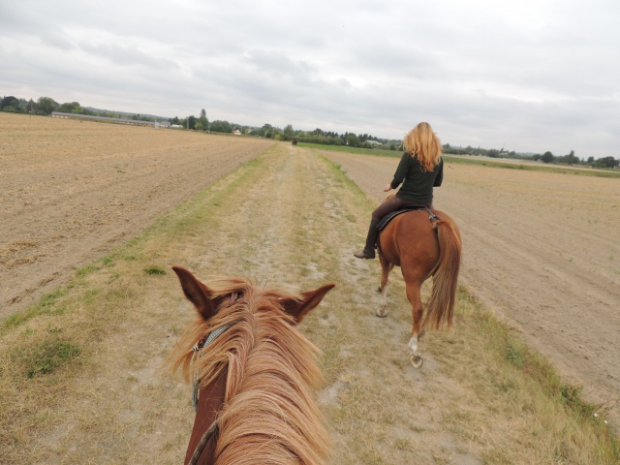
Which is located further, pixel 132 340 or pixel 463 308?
pixel 463 308

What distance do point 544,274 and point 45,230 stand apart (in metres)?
12.1

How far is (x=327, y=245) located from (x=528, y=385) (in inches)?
213

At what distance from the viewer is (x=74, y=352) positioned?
378 centimetres

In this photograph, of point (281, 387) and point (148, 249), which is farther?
point (148, 249)

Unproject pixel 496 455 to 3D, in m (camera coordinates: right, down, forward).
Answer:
(1.78, 2.13, 3.23)

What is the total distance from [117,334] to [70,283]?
168 centimetres

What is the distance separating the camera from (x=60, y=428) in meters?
2.94

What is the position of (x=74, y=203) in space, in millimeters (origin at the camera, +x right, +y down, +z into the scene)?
(-6846, -829, 9844)

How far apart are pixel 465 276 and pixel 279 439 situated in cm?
818

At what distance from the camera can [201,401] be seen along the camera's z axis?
4.61 feet

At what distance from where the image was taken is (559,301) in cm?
726

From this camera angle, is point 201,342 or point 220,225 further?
point 220,225

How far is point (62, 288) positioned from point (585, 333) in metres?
8.75

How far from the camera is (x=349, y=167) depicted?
3709cm

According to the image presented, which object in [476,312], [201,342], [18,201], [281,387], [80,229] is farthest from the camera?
[18,201]

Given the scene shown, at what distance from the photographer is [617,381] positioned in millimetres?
4773

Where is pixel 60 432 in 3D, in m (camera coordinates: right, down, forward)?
(-2.14, 1.71, 2.90)

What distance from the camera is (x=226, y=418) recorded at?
3.89 feet

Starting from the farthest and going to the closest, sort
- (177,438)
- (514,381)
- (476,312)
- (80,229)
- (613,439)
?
(80,229) → (476,312) → (514,381) → (613,439) → (177,438)

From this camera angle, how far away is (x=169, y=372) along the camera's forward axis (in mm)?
1780

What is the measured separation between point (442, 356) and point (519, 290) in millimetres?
4197

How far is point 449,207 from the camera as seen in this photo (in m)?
17.5
